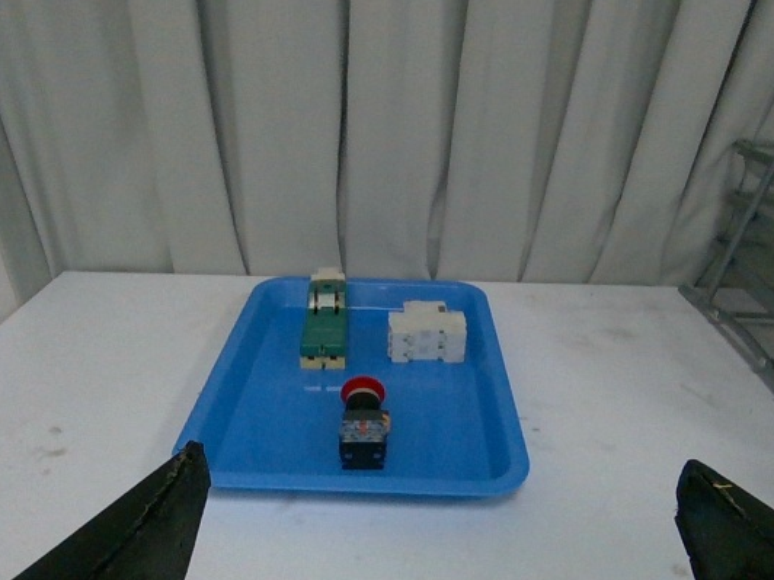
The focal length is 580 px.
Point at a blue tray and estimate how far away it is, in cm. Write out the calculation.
Position in the image: (264, 454)
Edge pixels: (208, 381), (512, 391)
Size in pixels = sqrt((512 - 208)^2 + (391 - 381)^2) = 304 px
True size: about 26.4 cm
Depth = focal length * true size / size in pixels = 580 * 26.4 / 304 = 50.4 cm
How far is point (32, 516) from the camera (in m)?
0.41
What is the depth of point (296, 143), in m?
0.64
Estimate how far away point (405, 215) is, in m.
0.69
